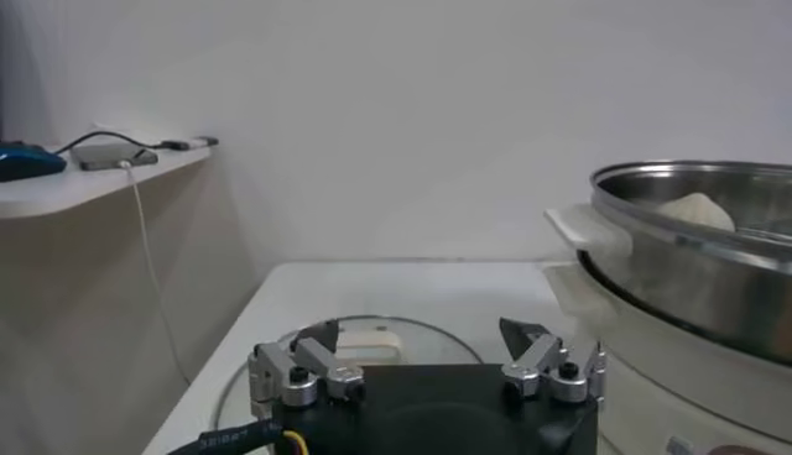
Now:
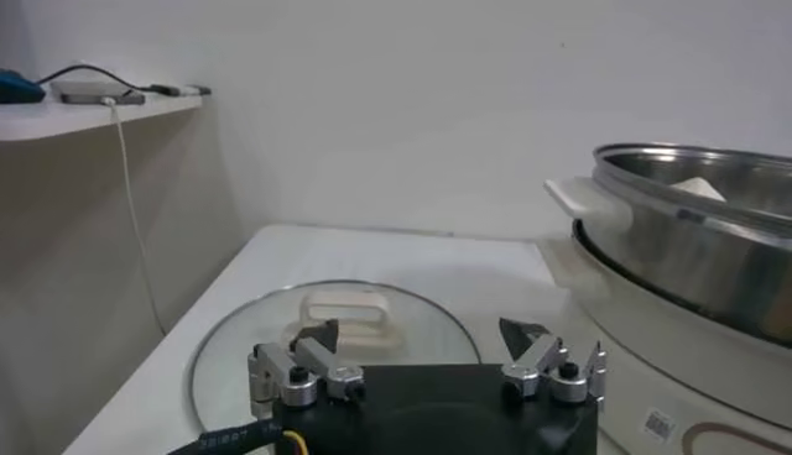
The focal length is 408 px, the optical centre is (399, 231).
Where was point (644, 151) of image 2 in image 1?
[641, 169]
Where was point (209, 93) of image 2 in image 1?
[217, 143]
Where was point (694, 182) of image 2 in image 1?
[693, 197]
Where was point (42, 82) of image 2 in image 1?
[62, 151]
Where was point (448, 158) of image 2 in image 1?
[451, 186]
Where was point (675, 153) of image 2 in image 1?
[672, 169]
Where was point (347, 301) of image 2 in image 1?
[361, 341]
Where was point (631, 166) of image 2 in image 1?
[629, 187]
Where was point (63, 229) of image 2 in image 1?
[86, 283]
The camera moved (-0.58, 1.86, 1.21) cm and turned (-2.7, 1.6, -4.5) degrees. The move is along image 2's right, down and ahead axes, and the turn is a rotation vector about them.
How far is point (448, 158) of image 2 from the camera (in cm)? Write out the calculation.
Match in image 1: (451, 186)
Lens distortion: small
Without the rotation = (451, 186) rotated by (2.7, -1.6, 4.5) degrees = (444, 170)
Parallax in y = 170 − 158 = 12 px
Pixels from centre = 170 − 231 = -61 px
Depth = (focal length × move down − pixels from centre × move ahead) / parallax = (408 × 1.86 − (-61) × 1.21) / 12 = (758.88 − (-73.81)) / 12 = 832.69 / 12 = 69.4 cm
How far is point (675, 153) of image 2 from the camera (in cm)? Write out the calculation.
Match in image 1: (672, 169)
Lens distortion: small
Without the rotation = (672, 169) rotated by (2.7, -1.6, 4.5) degrees = (662, 172)
Parallax in y = 172 − 153 = 19 px
Pixels from centre = 172 − 231 = -59 px
Depth = (focal length × move down − pixels from centre × move ahead) / parallax = (408 × 1.86 − (-59) × 1.21) / 19 = (758.88 − (-71.39)) / 19 = 830.27 / 19 = 43.7 cm
